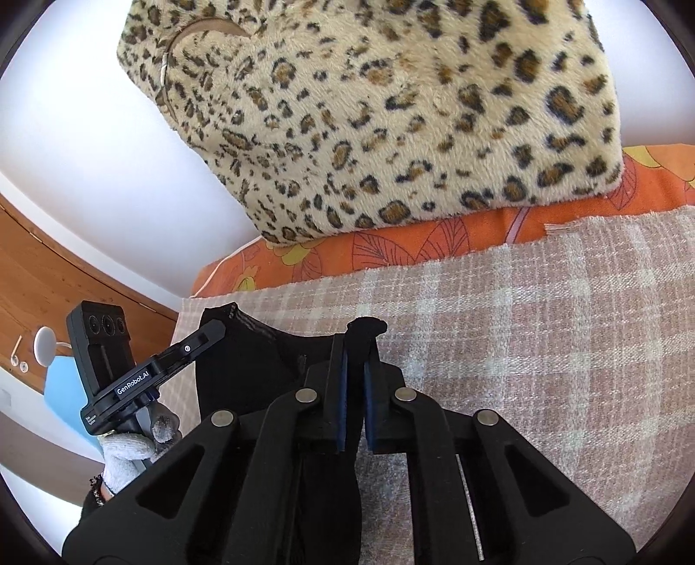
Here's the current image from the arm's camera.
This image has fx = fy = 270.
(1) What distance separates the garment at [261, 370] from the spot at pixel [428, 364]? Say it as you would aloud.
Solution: twelve centimetres
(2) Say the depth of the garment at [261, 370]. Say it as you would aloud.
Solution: nineteen centimetres
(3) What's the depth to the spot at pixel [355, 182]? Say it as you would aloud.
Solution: nineteen centimetres
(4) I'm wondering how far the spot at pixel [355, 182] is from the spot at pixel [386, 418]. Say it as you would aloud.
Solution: sixteen centimetres
